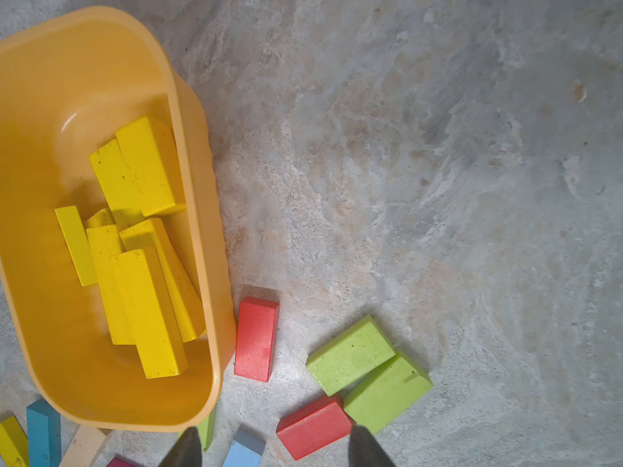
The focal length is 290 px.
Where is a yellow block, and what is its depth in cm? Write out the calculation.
Location: (138, 272)
Edges: (131, 251), (169, 376)
Apparent span = √((169 - 131)² + (376 - 251)²) = 131 px
Physical span ≈ 8.9 cm
Depth = focal length · physical span / apparent span = 290 · 8.9 / 131 = 19.7 cm
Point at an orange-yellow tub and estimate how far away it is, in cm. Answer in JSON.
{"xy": [74, 77], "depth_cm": 20.8}
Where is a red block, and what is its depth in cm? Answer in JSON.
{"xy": [320, 422], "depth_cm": 23.3}
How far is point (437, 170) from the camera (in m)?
0.193
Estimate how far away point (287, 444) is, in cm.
24.4
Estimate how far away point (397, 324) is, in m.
0.218
